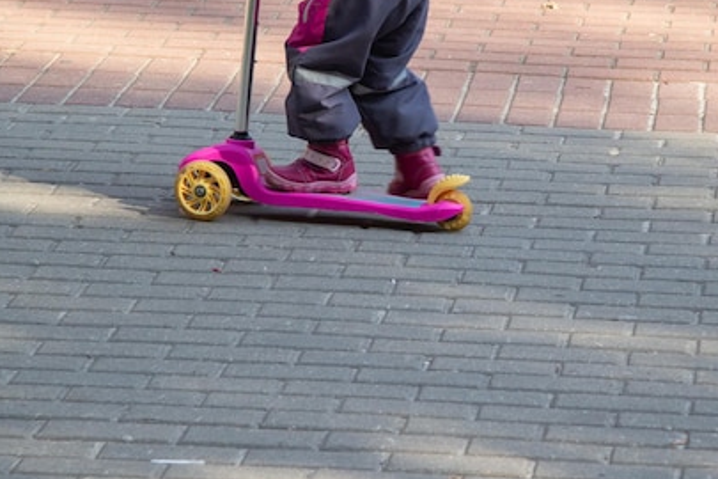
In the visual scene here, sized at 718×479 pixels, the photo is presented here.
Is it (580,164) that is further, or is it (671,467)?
(580,164)

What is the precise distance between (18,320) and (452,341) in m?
1.27

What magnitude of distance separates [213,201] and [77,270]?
61cm

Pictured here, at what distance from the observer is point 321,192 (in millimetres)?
6271

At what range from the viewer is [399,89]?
6.27 metres

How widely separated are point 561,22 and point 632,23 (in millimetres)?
338

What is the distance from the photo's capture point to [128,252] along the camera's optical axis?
236 inches

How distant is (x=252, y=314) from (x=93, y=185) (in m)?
1.42

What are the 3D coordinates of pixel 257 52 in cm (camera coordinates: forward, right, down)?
(824, -45, -84)

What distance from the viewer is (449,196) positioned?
20.1ft

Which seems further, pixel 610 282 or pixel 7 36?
pixel 7 36

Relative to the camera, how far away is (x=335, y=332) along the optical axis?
5.31 m

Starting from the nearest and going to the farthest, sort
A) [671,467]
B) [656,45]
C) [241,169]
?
[671,467] < [241,169] < [656,45]

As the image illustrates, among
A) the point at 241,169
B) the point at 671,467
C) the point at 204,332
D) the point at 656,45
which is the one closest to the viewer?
the point at 671,467

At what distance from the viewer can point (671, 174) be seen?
673 centimetres

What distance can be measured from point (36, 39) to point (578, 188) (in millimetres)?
3040

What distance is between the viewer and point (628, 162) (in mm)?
6872

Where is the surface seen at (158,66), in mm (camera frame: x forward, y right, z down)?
(8074, -878, -757)

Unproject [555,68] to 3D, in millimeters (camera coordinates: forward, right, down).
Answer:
(8065, 864, -751)

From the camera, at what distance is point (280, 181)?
630 cm

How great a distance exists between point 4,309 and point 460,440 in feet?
5.26

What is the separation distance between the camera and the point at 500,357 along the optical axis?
5.15 metres

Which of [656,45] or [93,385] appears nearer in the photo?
[93,385]
